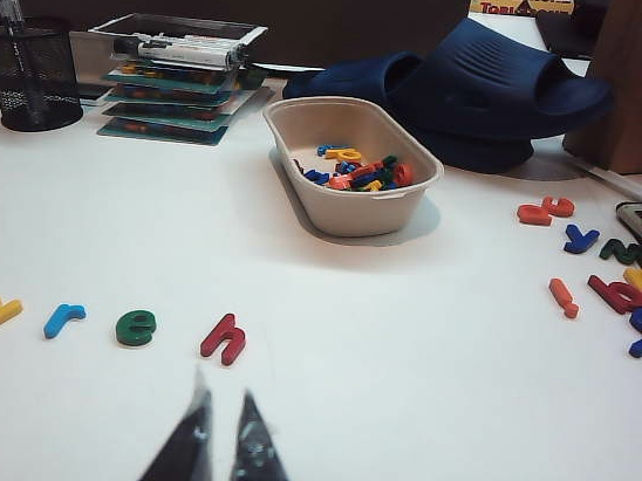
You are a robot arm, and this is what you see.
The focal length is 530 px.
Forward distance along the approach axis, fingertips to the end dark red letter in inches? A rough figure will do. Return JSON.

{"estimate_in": 6}

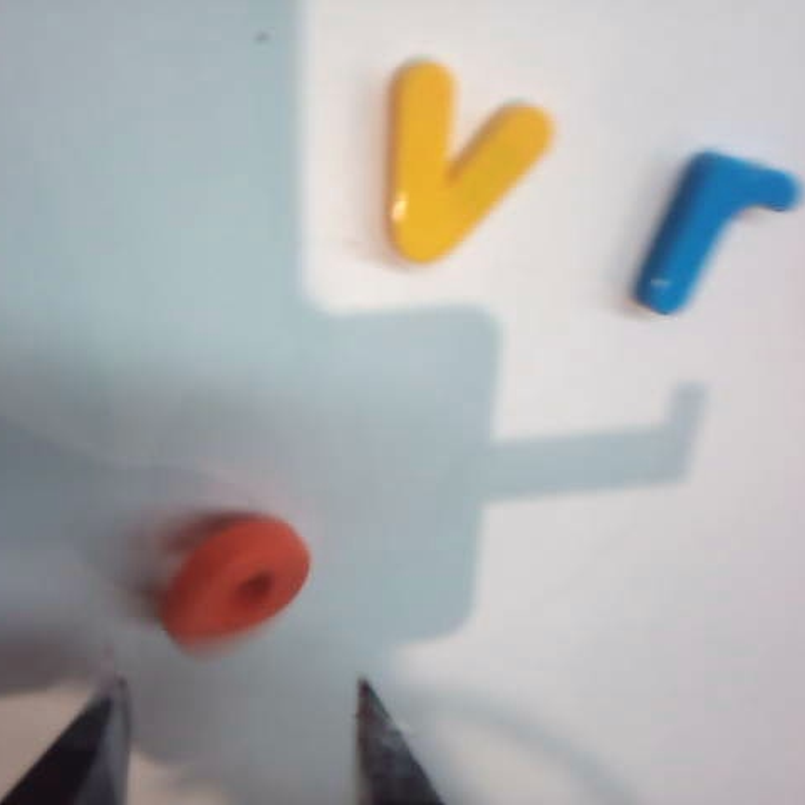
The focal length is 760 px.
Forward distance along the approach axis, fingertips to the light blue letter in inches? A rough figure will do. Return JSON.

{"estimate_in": 2}

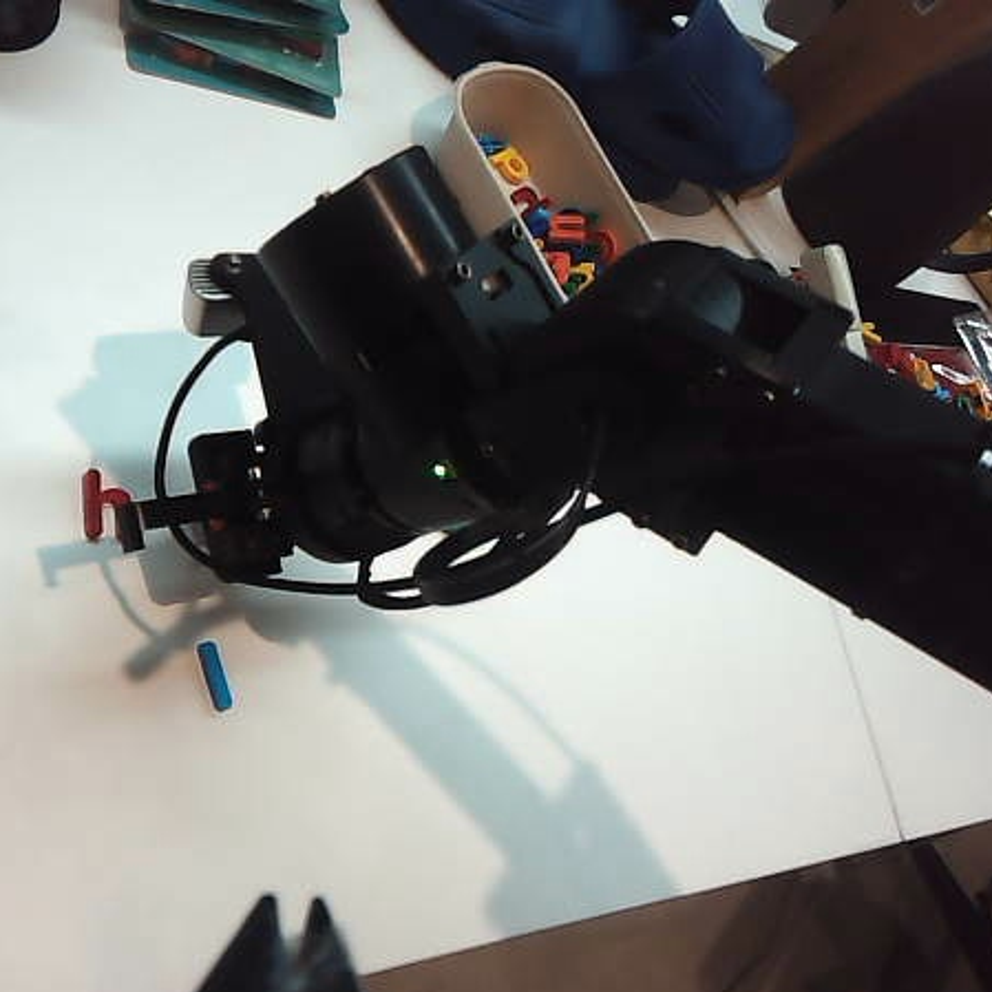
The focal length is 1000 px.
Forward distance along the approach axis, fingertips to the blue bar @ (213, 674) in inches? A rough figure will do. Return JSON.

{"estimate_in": 12}

